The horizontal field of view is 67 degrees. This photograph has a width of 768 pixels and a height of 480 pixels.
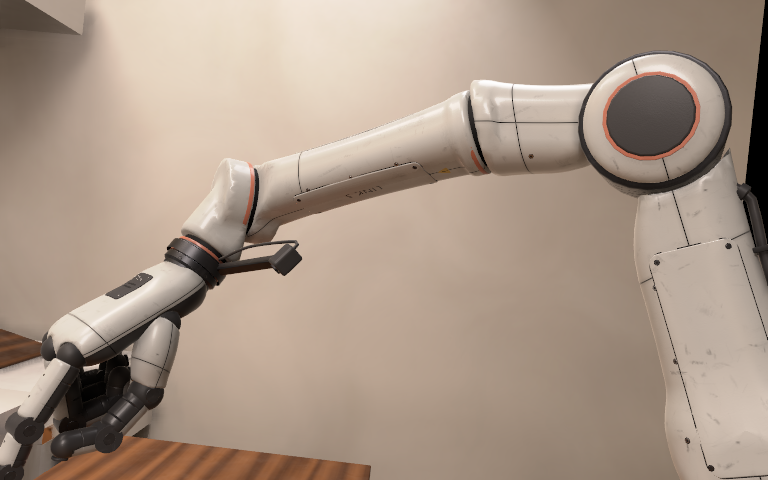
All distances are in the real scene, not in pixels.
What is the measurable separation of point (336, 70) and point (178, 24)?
407mm

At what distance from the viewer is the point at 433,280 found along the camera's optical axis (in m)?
1.408

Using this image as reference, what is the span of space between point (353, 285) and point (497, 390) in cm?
42.9

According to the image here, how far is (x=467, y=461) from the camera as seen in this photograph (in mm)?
1406

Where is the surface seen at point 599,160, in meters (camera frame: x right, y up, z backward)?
(0.160, 0.059, -0.433)

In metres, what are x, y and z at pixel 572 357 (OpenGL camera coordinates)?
(0.451, -0.281, -1.394)

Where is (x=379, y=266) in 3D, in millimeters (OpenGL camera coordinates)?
(-11, -64, -1413)

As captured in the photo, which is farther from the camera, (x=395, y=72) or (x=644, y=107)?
(x=395, y=72)

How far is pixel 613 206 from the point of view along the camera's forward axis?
54.66 inches

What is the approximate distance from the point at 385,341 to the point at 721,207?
1067mm

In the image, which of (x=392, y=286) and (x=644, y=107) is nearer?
(x=644, y=107)

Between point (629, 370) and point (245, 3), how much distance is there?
1.282 metres

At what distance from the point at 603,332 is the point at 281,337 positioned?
77.5cm

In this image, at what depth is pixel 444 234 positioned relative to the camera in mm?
1406

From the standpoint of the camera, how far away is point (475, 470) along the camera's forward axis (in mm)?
1405

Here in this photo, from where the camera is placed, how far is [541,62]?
139.4 centimetres

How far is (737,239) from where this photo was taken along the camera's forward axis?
40.4cm

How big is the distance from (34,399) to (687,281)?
513mm

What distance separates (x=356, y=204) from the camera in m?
1.415

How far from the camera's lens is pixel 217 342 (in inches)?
56.34
